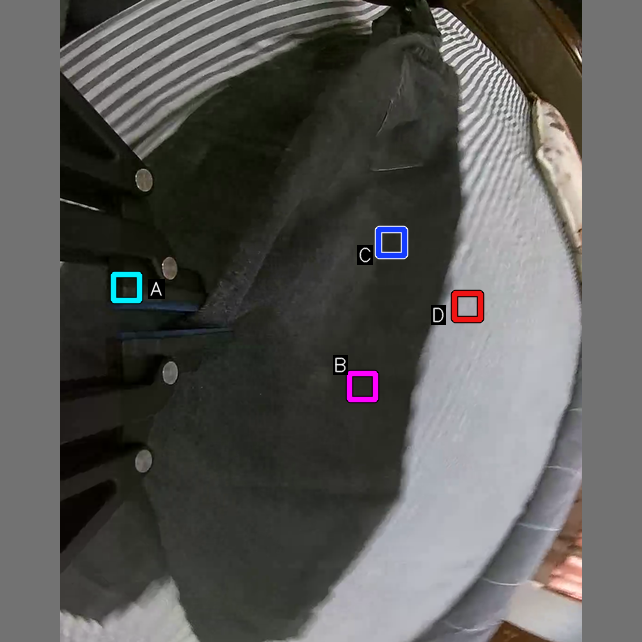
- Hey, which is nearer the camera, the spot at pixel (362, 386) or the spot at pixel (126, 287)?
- The spot at pixel (126, 287)
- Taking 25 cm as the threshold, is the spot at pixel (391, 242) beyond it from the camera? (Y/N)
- N
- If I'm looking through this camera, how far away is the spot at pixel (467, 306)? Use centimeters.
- Approx. 27.9 cm
